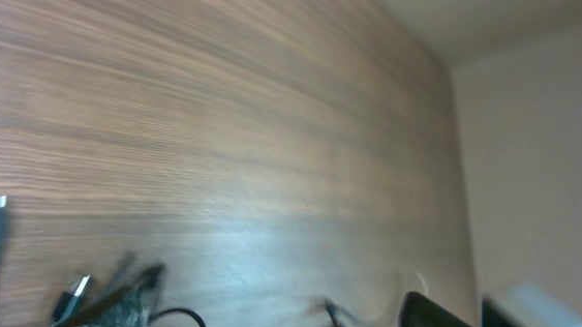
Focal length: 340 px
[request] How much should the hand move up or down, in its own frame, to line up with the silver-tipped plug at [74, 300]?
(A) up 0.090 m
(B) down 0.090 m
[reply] (B)
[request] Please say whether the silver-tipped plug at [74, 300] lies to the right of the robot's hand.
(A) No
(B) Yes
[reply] (A)
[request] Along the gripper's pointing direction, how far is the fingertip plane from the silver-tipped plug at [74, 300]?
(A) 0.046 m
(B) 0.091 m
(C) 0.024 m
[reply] (B)
